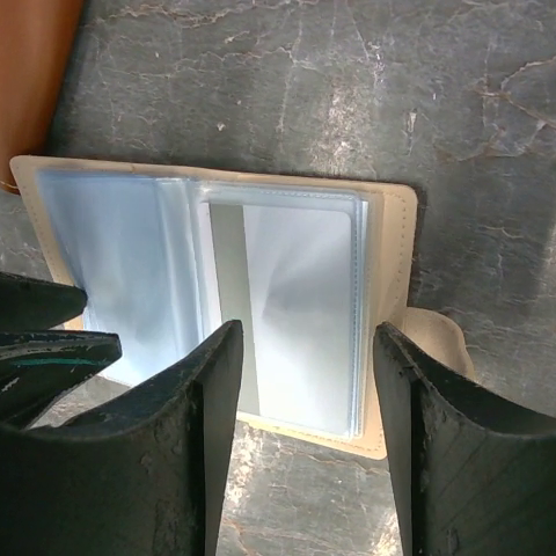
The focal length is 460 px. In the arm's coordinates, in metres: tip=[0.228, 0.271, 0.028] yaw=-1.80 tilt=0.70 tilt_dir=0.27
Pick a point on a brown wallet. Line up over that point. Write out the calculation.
Brown wallet: at (7, 49)
Going straight down, the gripper lands at: (317, 322)
Offset right in the image: about -0.115 m
Offset up in the image: about 0.093 m
Image right, in the arm's axes = (cos(yaw), sin(yaw)) = (cos(-1.80), sin(-1.80)) = (-0.227, -0.974)
Image up, in the arm's axes = (-sin(yaw), cos(yaw)) = (0.974, -0.227)
Move = offset right * image right + offset up * image up = -0.115 * (-0.227, -0.974) + 0.093 * (0.974, -0.227) = (0.117, 0.091) m
Goal = tip + move = (0.228, 0.271) + (0.117, 0.091) = (0.345, 0.362) m
Distance to move = sqrt(0.117^2 + 0.091^2) = 0.148 m
Lined up before moving (within 0.02 m)? 0.148 >= 0.02, so no
